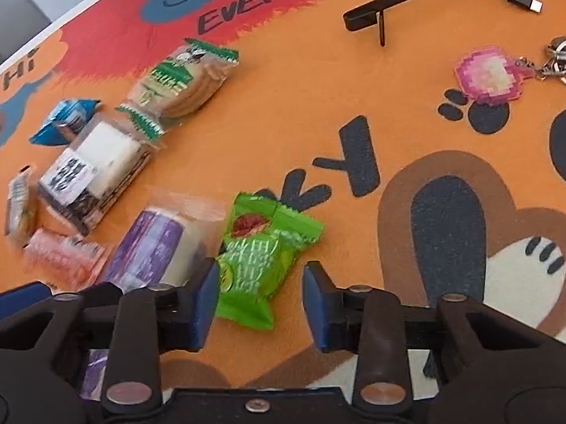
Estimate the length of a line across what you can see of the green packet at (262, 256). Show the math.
Physical size ~ 5.8 cm
Opposite edges: (237, 323), (282, 204)
Apparent size = sqrt((282 - 237)**2 + (323 - 204)**2) = 127 px
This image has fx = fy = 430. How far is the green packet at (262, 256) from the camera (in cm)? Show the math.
Depth = focal length * physical size / apparent size = 430 * 5.8 / 127 = 19.6 cm
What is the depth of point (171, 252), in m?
0.194
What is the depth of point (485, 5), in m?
0.247
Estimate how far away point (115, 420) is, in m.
0.050
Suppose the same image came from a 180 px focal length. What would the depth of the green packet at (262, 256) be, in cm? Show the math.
Depth = focal length * physical size / apparent size = 180 * 5.8 / 127 = 8.2 cm
